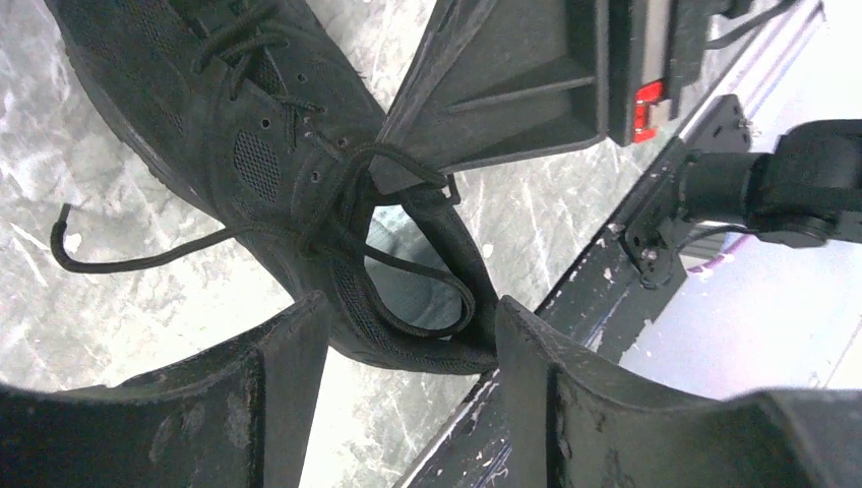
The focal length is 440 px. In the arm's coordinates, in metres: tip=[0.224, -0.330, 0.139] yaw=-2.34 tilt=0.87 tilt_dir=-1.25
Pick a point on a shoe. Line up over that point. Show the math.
Shoe: pixel (223, 85)
Spot straight below the gripper: (370, 277)
Offset right in the picture ≈ -0.053 m
Offset up in the picture ≈ 0.074 m
Picture right, in the arm's axes = (cos(yaw), sin(yaw)) = (cos(-2.34), sin(-2.34)) = (-0.696, -0.718)
Picture up, in the arm's axes = (-sin(yaw), cos(yaw)) = (0.718, -0.696)
Move = offset right * picture right + offset up * picture up = -0.053 * (-0.696, -0.718) + 0.074 * (0.718, -0.696) = (0.090, -0.013) m
Goal = tip + move = (0.224, -0.330) + (0.090, -0.013) = (0.314, -0.343) m
Distance to move = sqrt(0.090^2 + (-0.013)^2) = 0.091 m
Lined up already (within 0.02 m)? 0.091 >= 0.02, so no
